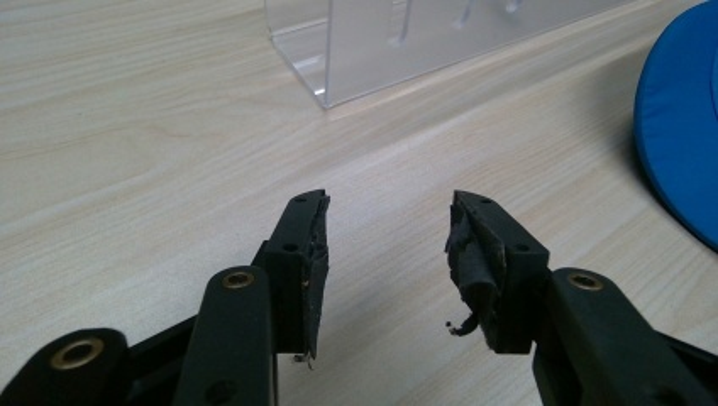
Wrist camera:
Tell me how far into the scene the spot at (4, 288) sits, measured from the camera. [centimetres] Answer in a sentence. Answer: In this image, the depth of the spot at (4, 288) is roughly 12.3 cm.
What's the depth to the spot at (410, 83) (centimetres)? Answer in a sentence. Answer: The distance from the camera to the spot at (410, 83) is 20.1 cm.
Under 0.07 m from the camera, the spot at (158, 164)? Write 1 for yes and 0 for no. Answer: 0
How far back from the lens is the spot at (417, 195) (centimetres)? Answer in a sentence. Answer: The spot at (417, 195) appears at a camera distance of 16.3 cm.
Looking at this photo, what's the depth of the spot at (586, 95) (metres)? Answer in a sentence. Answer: The z-distance from the camera to the spot at (586, 95) is 0.213 m.
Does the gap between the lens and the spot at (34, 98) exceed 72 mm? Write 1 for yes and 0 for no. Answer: 1
